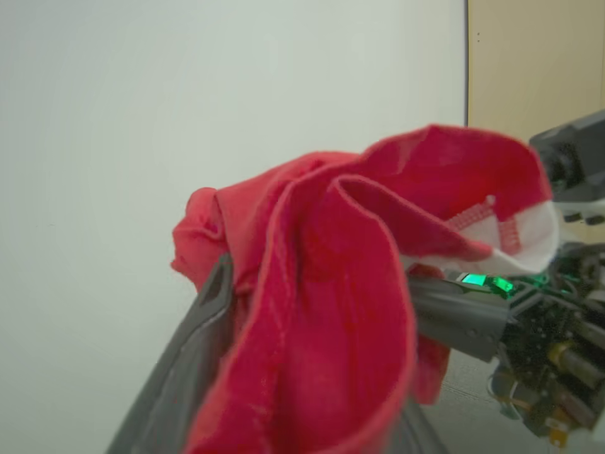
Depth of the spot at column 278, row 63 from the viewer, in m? 0.698 meters
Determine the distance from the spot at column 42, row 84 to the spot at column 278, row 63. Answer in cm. 47.1 centimeters
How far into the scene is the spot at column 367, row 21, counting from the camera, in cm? 90.5 centimeters
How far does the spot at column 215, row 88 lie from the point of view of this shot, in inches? 23.3 inches
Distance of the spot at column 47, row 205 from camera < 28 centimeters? no
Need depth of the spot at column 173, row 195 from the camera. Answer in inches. 21.8 inches
